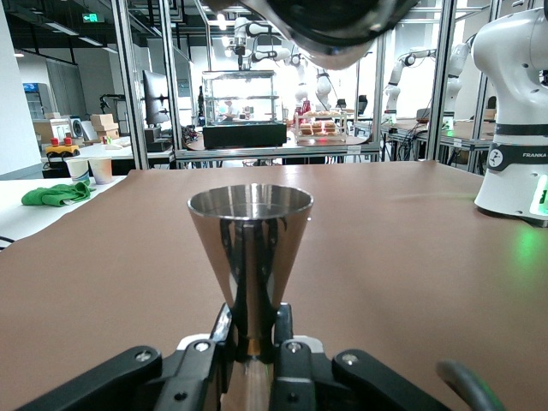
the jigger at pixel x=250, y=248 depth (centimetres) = 10.6
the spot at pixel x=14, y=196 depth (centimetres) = 101.0
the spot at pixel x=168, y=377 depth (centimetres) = 11.0
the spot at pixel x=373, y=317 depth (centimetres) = 38.4
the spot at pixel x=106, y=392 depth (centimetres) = 9.5
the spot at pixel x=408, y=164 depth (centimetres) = 127.2
